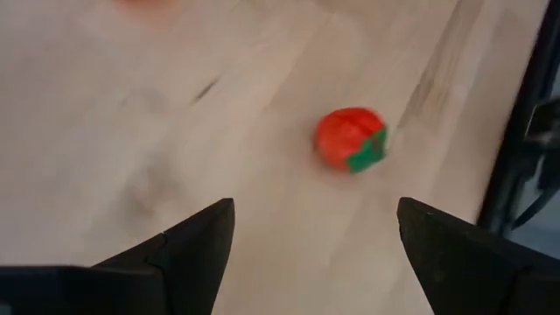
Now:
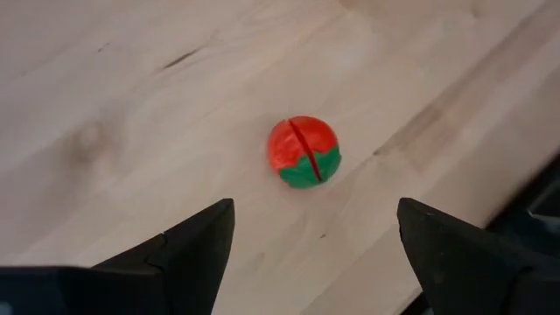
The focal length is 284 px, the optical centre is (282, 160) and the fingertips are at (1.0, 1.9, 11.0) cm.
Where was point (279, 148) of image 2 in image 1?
[338, 138]
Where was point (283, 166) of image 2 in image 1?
[348, 154]
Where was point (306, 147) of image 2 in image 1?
[364, 130]
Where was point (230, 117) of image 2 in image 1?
[270, 128]
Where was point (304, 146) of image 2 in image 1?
[362, 130]
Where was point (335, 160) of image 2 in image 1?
[387, 135]
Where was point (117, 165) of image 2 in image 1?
[180, 202]
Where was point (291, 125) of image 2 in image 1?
[339, 116]
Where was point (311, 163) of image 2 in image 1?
[371, 143]
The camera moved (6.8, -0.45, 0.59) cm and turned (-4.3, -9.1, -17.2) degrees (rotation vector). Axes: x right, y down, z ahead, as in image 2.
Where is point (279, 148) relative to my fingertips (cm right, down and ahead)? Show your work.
In image 1: (338, 138)
Lens distortion: small
Corrected for the turn = (338, 138) rotated by (4.3, 9.1, 17.2) degrees = (394, 141)
Disparity in x = 394 - 279 = 115 px
Pixels from centre = 394 - 282 = 112 px
Depth = (focal length * move right - pixels from centre * move ahead) / disparity = (284 * 6.8 - 112 * 0.59) / 115 = (1931.2 - 66.08) / 115 = 1865.12 / 115 = 16.2 cm
Right of the camera = (x - centre x) * depth / focal length = (279 - 282) * 16.2 / 284 = -0.2 cm
Down from the camera = (y - centre y) * depth / focal length = (148 - 160) * 16.2 / 284 = -0.7 cm
Offset = (right, down, depth) - fingertips = (-0.2, -0.7, 16.2) - (1.0, 1.9, 11.0) = (-1.2, -2.6, 5.2) cm
Between the fingers? no
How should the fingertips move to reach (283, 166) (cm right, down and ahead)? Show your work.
In image 1: (348, 154)
Lens distortion: small
Corrected for the turn = (348, 154) rotated by (4.3, 9.1, 17.2) degrees = (399, 160)
Disparity in x = 399 - 283 = 116 px
Pixels from centre = 399 - 282 = 117 px
Depth = (focal length * move right - pixels from centre * move ahead) / disparity = (284 * 6.8 - 117 * 0.59) / 116 = (1931.2 - 69.03) / 116 = 1862.17 / 116 = 16.1 cm
Right of the camera = (x - centre x) * depth / focal length = (283 - 282) * 16.1 / 284 = 0.1 cm
Down from the camera = (y - centre y) * depth / focal length = (166 - 160) * 16.1 / 284 = 0.3 cm
Offset = (right, down, depth) - fingertips = (0.1, 0.3, 16.1) - (1.0, 1.9, 11.0) = (-0.9, -1.6, 5.1) cm
Between the fingers? no
